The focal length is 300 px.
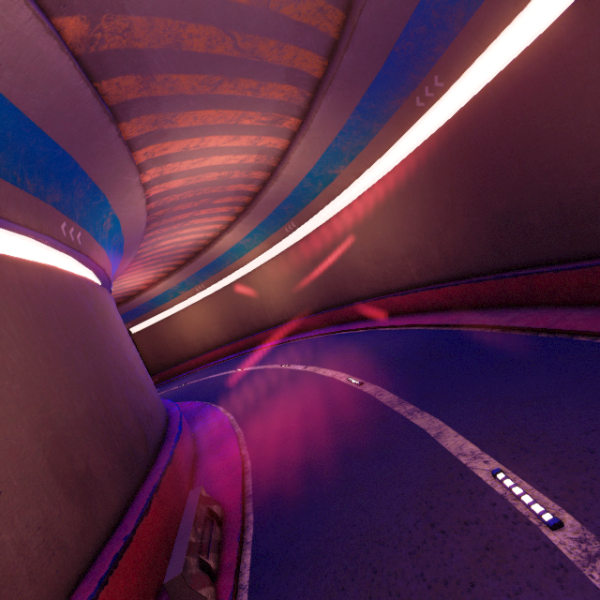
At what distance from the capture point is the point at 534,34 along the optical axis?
832 centimetres

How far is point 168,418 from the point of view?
13188 millimetres

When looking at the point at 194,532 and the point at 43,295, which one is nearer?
the point at 194,532

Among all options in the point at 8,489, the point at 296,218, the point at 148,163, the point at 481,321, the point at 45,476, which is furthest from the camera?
the point at 296,218

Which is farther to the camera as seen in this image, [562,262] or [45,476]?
[562,262]

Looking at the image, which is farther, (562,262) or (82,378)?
(562,262)

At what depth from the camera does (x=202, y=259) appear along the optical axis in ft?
101

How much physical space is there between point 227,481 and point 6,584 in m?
5.08

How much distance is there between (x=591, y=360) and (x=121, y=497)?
1120cm

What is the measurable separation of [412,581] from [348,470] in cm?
286

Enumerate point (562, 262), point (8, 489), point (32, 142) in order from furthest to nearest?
point (562, 262) → point (32, 142) → point (8, 489)

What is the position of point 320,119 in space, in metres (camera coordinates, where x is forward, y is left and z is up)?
(13.88, -0.93, 8.35)

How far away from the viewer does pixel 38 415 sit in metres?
5.67

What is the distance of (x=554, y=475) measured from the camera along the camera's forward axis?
4715 mm

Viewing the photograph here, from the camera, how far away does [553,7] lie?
7.70 metres

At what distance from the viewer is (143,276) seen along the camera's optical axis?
1244 inches

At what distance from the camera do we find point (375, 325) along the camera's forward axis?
727 inches

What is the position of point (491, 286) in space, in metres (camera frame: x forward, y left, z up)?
(12.23, -7.81, 0.55)

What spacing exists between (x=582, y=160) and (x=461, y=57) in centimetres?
488

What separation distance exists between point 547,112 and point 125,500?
14.9 metres

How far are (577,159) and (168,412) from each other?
1795 cm

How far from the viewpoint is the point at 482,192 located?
11.5 metres

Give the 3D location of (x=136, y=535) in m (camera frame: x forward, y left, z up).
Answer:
(5.86, 3.20, -4.61)
